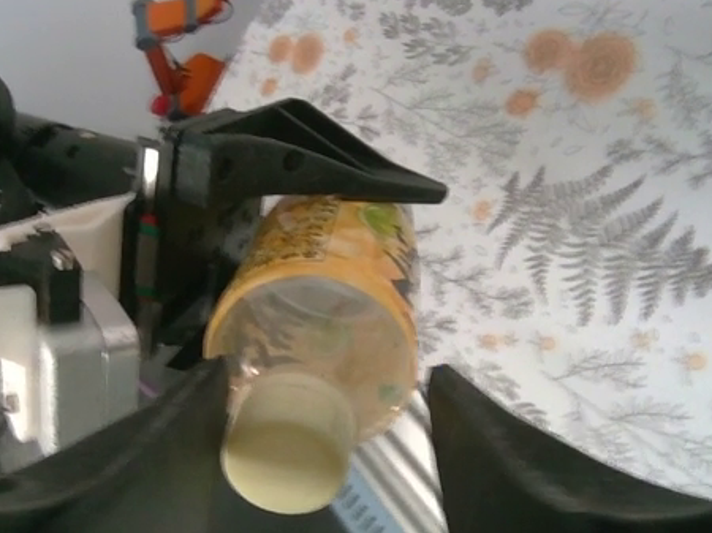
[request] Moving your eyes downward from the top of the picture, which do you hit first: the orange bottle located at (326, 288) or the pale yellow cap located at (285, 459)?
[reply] the orange bottle
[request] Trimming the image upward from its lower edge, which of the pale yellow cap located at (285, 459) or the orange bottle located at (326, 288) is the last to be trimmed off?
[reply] the orange bottle
